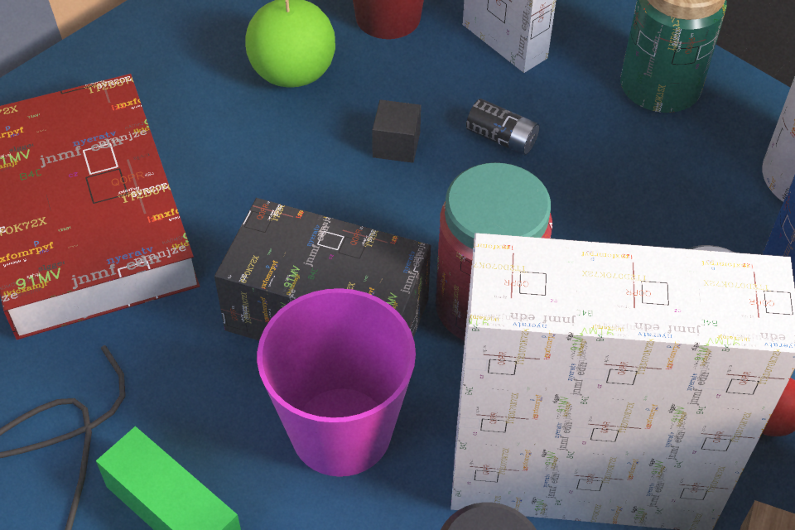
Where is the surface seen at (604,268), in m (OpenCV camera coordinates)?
(0.103, 0.002, 0.601)

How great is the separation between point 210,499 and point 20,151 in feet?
1.04

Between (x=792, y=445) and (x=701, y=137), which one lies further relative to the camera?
(x=701, y=137)

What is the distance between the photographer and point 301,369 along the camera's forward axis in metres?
0.76

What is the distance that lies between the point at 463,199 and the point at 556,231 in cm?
15.4

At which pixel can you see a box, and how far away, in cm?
(312,262), 77.7 cm

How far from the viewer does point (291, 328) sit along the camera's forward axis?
731 mm

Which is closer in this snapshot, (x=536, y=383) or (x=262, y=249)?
(x=536, y=383)

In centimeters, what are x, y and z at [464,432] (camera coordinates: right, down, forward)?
(3.7, 9.2, 66.5)

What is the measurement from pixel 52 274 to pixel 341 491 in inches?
9.58

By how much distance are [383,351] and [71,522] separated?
21.5 cm

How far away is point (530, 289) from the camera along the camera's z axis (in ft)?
1.95

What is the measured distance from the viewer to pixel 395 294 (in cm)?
76.2

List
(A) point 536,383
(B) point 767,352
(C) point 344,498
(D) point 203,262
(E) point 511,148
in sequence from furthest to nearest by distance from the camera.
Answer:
(E) point 511,148, (D) point 203,262, (C) point 344,498, (A) point 536,383, (B) point 767,352

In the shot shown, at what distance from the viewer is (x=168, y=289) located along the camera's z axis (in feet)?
2.74

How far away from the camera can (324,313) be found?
738 millimetres

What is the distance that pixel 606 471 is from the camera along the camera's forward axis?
685mm

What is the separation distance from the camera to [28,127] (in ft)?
2.90
